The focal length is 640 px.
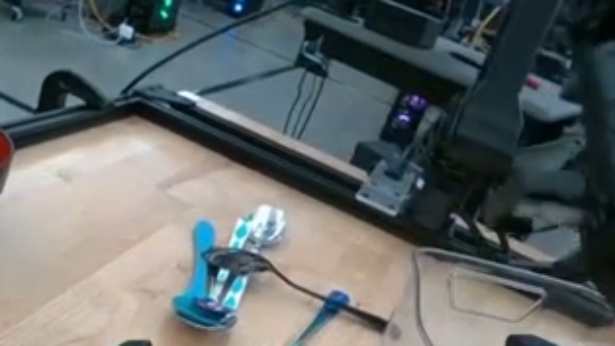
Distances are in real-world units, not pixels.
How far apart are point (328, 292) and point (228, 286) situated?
3.95 inches

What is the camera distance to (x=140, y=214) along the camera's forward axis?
536 millimetres

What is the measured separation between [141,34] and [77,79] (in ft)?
13.10

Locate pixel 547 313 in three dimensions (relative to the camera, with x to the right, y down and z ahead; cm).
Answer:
(24.6, 14.6, 65.6)

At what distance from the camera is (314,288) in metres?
0.53

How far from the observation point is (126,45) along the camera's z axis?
416.8 cm

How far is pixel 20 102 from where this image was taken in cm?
274.6

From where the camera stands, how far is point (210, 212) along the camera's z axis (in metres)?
0.59

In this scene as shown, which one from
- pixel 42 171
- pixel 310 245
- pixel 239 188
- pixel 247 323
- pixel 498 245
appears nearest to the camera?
pixel 247 323

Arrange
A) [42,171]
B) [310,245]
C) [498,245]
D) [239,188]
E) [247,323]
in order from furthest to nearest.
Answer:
[498,245] > [239,188] > [310,245] > [42,171] > [247,323]

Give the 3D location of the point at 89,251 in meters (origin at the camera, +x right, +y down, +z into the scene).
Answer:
(-0.162, 0.058, 0.457)

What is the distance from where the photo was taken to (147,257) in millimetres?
479

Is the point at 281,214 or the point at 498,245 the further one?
the point at 498,245

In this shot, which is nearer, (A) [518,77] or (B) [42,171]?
(B) [42,171]

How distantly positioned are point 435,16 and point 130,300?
0.89 metres

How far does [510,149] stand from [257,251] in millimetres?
292

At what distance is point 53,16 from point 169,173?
12.754 feet

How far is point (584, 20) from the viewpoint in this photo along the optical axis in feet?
1.47

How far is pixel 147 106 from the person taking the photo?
74.8cm

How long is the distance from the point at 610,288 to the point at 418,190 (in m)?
0.36

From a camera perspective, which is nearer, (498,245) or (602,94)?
(602,94)

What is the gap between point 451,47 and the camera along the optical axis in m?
1.16

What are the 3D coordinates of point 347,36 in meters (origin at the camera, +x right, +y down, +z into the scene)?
(0.064, -0.226, 1.102)
